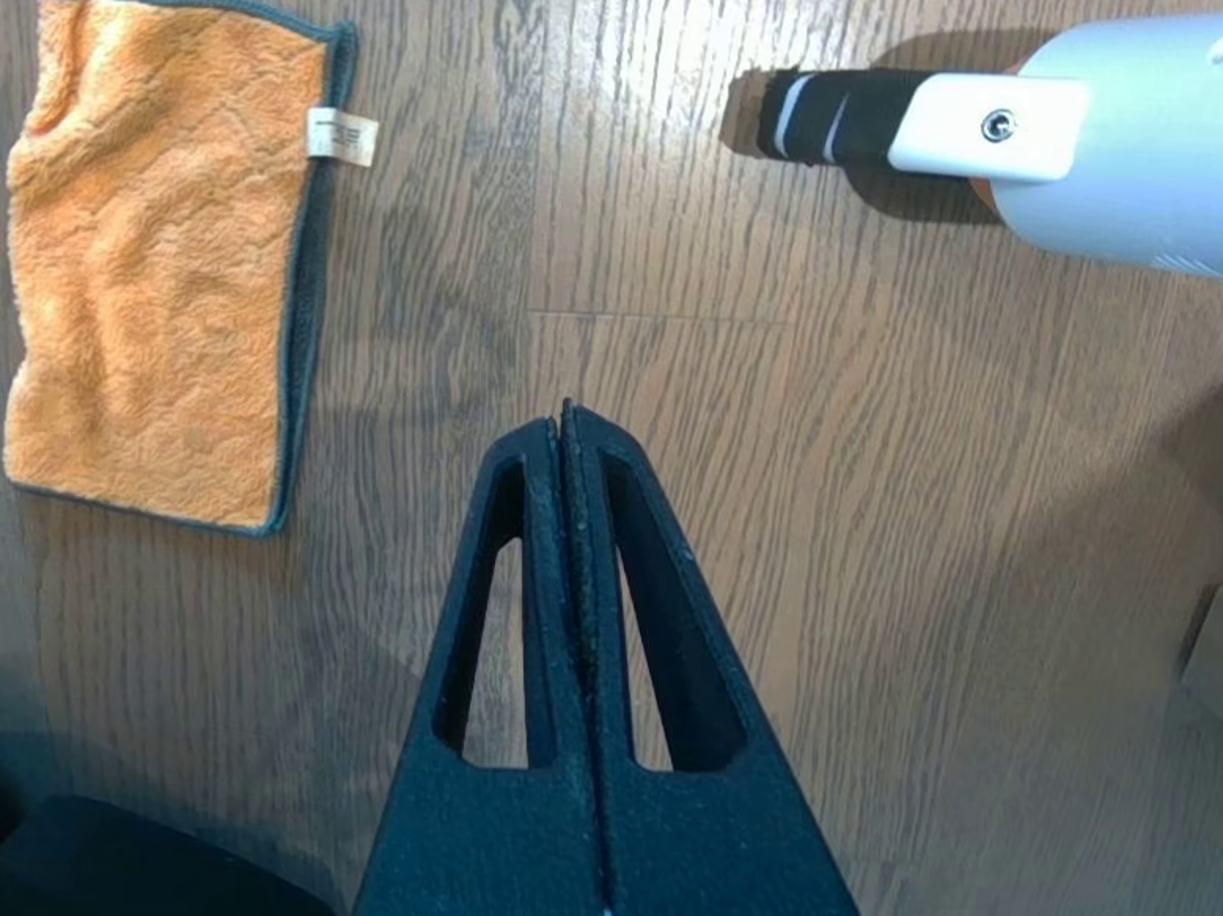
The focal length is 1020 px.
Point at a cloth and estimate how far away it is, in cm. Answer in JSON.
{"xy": [164, 179], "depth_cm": 44.2}
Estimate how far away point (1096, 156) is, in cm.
30.3
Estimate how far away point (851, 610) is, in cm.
52.1
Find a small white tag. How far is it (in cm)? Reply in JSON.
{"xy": [338, 132], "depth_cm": 43.5}
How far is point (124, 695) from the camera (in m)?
0.552
